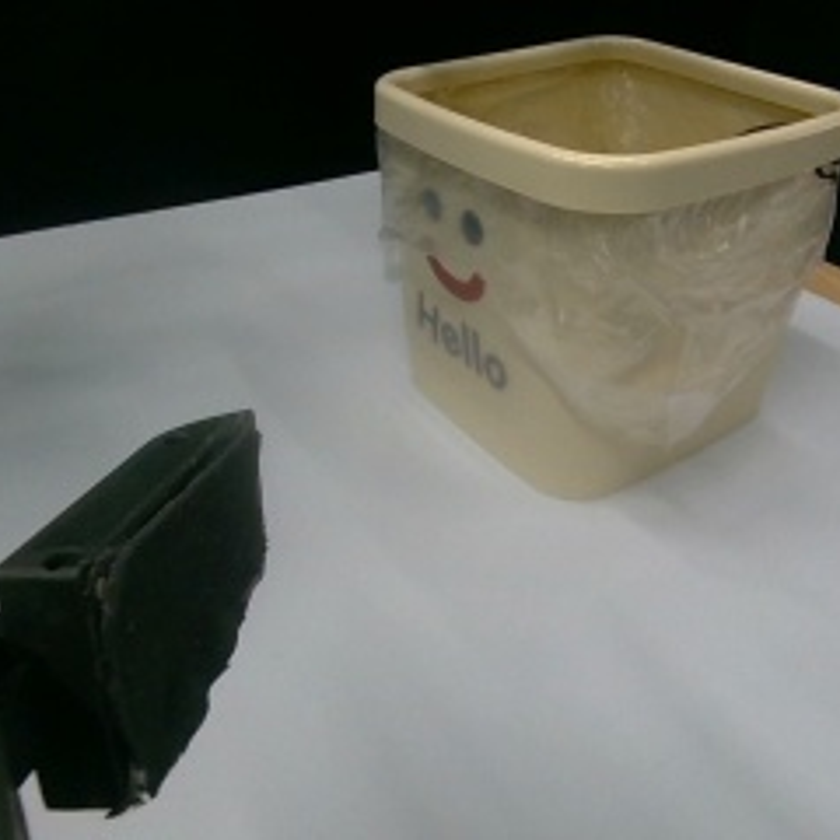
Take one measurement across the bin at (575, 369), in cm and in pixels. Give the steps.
Physical size: about 18.3 cm
Edge pixels: (383, 210), (789, 317)
Size in pixels = sqrt((789 - 383)^2 + (317 - 210)^2) = 420 px
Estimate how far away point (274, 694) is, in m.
0.248
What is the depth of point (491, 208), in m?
0.278
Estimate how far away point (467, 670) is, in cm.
25.6
